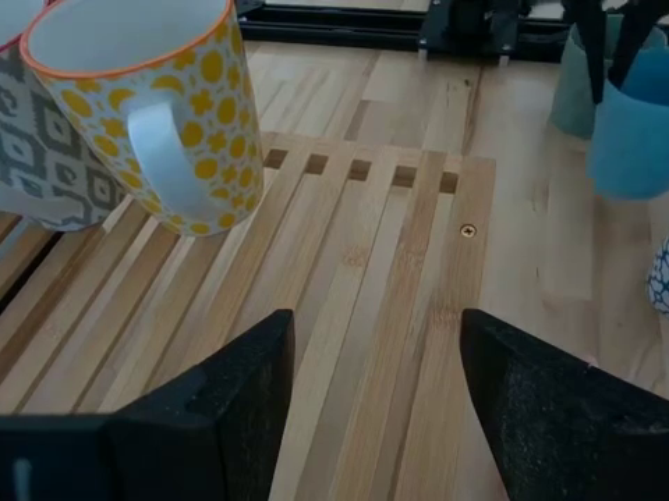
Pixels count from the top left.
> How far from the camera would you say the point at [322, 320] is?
The depth is 0.207 m.
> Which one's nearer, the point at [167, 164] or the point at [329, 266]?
The point at [167, 164] sits closer.
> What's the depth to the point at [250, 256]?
Roughly 0.235 m from the viewpoint.
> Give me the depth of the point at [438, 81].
Somewhere near 0.580 m.
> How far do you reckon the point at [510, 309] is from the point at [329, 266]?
roughly 0.221 m
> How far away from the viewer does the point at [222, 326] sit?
Roughly 0.211 m.
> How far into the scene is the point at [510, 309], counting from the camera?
Roughly 0.382 m from the viewpoint.
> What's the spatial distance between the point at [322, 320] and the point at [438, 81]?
Somewhere around 0.471 m.
